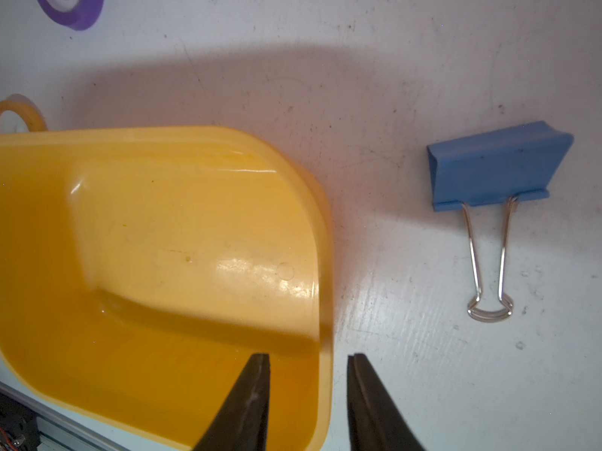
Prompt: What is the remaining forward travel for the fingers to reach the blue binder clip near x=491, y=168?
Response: 5.3 cm

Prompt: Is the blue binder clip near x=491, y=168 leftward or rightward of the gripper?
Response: right

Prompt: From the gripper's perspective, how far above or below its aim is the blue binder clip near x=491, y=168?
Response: up by 5.8 cm

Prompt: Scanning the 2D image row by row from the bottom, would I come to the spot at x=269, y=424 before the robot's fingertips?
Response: yes

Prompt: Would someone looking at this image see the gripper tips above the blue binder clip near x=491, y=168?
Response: no

